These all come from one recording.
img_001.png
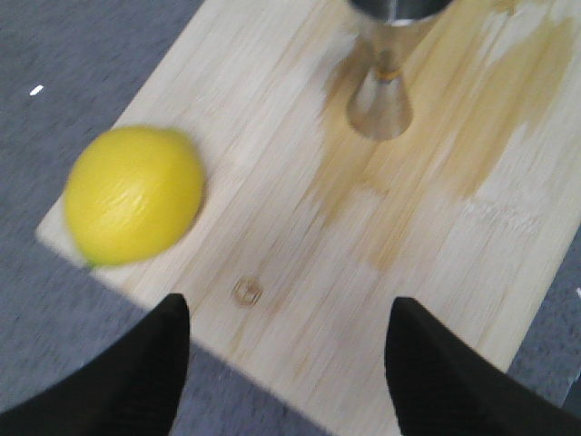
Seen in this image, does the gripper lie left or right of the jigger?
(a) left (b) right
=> (a)
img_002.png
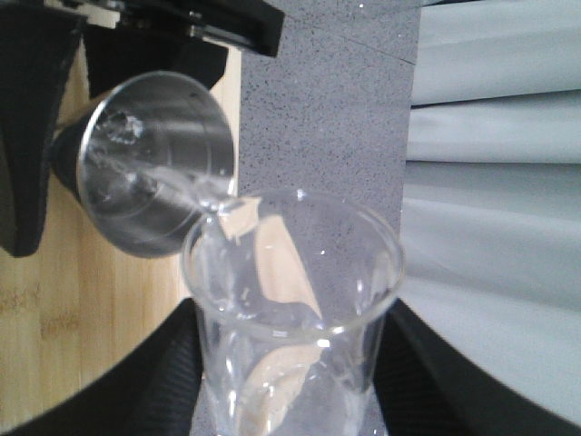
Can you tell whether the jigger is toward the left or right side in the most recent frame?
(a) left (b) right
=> (a)
